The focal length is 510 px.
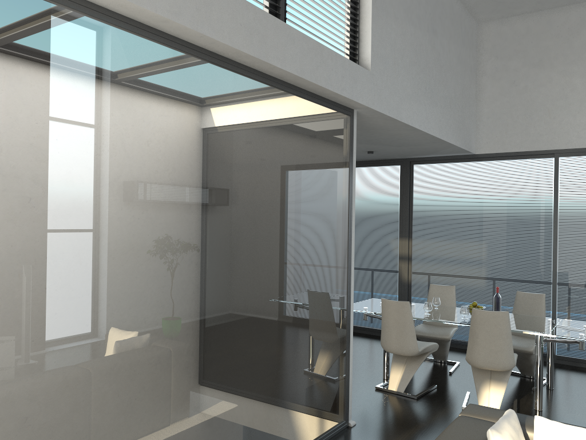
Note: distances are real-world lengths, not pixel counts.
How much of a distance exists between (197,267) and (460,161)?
5304 millimetres

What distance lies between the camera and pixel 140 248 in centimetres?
250

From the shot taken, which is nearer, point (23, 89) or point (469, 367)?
point (23, 89)

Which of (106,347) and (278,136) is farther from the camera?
(278,136)

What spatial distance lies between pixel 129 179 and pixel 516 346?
15.1 feet

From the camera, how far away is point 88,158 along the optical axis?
2.26 metres

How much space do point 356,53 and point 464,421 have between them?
294cm

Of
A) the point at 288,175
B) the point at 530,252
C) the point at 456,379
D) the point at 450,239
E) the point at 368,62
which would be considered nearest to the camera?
the point at 288,175

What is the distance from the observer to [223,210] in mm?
2998

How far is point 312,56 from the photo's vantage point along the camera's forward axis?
3493mm

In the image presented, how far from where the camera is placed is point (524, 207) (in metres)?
6.67

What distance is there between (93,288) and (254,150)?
1375 millimetres

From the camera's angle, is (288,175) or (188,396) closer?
(188,396)

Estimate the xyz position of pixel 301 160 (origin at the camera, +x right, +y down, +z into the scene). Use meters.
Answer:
(0.06, -0.43, 3.68)

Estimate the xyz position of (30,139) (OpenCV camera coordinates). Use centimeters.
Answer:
(-106, -32, 204)

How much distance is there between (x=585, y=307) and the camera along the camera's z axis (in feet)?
20.5

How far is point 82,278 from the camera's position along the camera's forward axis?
224cm

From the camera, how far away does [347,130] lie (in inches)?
168

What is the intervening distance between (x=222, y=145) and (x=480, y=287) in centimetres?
514

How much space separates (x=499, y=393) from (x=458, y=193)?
10.3 ft

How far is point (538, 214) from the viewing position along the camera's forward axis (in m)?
6.57

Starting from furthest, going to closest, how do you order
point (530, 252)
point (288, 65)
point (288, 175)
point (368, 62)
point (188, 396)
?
point (530, 252) → point (368, 62) → point (288, 175) → point (288, 65) → point (188, 396)

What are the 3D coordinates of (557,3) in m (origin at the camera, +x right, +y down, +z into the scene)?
(3.29, -2.69, 6.31)
